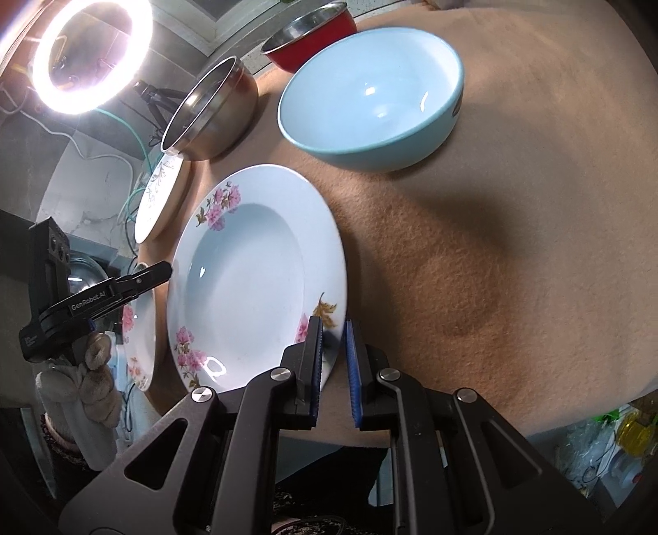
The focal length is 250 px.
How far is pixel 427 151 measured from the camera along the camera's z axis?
0.362 ft

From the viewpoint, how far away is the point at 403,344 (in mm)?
127

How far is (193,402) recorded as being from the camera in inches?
2.37

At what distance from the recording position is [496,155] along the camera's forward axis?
0.388ft

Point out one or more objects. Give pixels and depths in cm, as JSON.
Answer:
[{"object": "light blue bowl", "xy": [370, 95], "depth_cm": 14.2}, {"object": "pink-flowered soup plate", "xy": [255, 280], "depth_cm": 18.4}]

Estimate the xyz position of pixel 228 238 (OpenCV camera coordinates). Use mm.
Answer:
(-88, -19, 206)

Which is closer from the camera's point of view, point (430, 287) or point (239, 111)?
point (430, 287)

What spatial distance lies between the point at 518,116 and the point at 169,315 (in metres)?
0.337

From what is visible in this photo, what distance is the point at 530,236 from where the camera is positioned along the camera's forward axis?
0.336 feet

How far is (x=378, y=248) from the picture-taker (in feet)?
0.478

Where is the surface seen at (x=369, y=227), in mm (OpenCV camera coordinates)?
(24, -20, 151)

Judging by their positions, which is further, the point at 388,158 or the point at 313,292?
the point at 313,292

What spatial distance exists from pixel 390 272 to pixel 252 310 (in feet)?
0.342

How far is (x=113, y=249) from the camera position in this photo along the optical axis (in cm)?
48.6

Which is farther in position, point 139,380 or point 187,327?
point 139,380

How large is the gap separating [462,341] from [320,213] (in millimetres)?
103

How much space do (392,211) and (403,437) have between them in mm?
123

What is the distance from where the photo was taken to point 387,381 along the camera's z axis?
0.240ft
